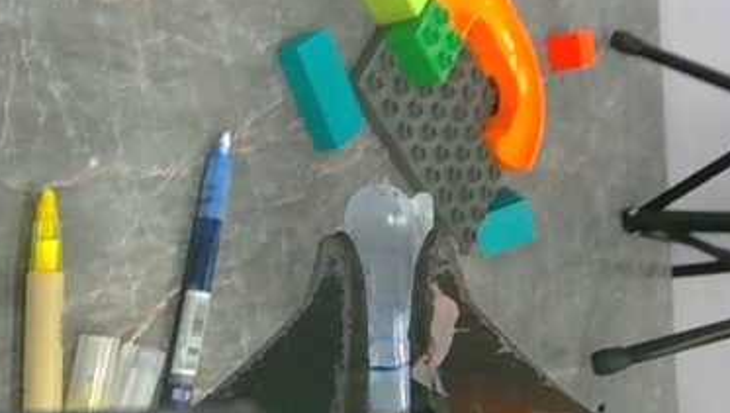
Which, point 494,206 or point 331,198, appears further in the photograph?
point 494,206

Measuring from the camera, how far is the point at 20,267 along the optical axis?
0.266 m

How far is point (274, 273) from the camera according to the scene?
356mm

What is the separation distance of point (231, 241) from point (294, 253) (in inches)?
1.43

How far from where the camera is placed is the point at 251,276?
1.133 ft

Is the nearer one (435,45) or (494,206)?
(435,45)

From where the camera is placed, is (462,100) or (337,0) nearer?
(337,0)

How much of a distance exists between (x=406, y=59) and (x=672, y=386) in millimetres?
500

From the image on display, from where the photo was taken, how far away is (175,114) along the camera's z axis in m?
0.317

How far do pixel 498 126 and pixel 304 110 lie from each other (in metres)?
0.153

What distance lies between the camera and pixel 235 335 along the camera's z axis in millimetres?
337

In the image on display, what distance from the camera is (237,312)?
33.8cm

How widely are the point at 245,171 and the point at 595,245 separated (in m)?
0.371

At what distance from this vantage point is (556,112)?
59.8 centimetres

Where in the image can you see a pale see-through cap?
(386, 228)

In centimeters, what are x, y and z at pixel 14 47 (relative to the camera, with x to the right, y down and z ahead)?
(-10.9, -5.0, 26.6)

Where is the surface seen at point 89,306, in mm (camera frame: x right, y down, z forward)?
(-90, 32, 285)

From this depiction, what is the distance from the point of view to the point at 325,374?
0.290ft
